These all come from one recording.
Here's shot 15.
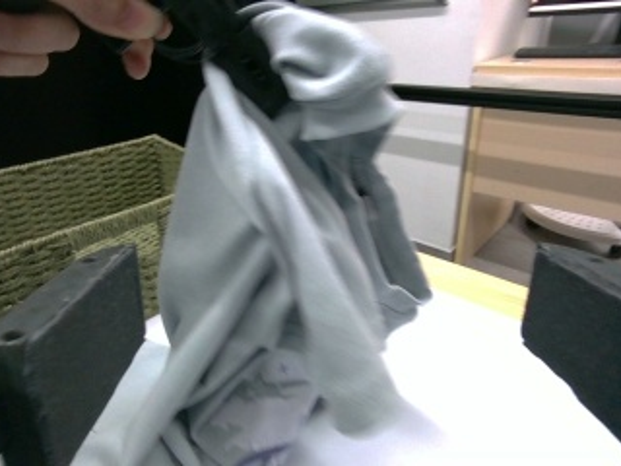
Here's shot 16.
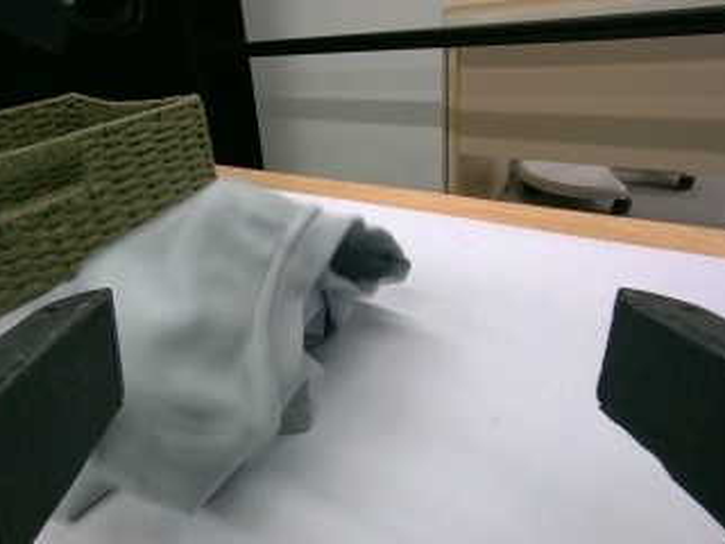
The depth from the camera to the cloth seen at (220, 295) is 0.2 m.
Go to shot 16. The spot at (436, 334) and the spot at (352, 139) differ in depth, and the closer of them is the spot at (436, 334).
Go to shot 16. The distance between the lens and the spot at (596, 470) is 0.2 m.
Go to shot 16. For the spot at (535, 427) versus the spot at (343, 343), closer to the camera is the spot at (535, 427).
